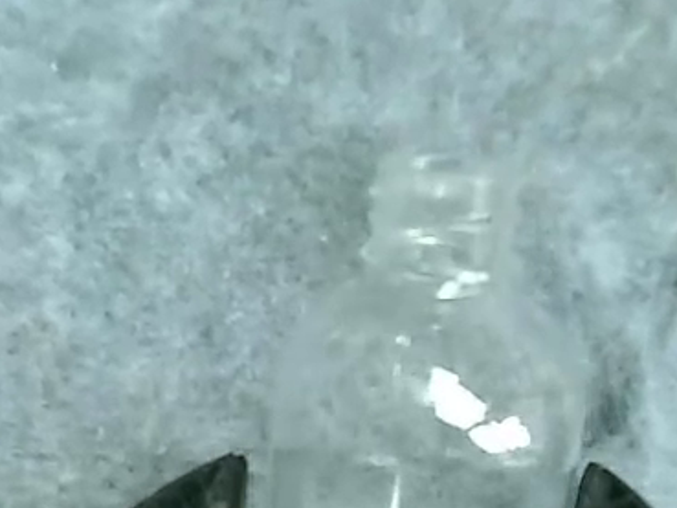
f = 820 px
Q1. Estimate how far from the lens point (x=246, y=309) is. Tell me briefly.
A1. Roughly 125 mm from the viewpoint.

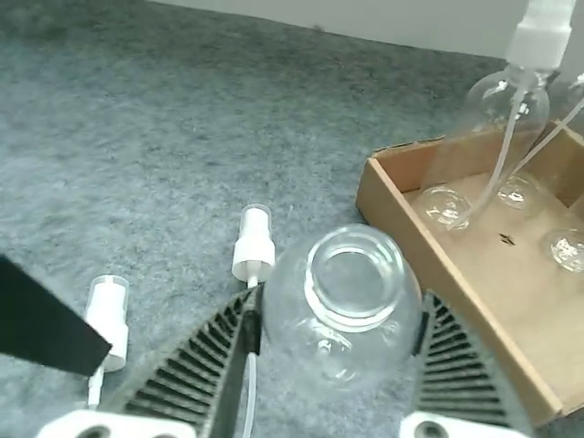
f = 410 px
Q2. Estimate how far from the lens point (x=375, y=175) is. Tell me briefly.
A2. Roughly 232 mm from the viewpoint.

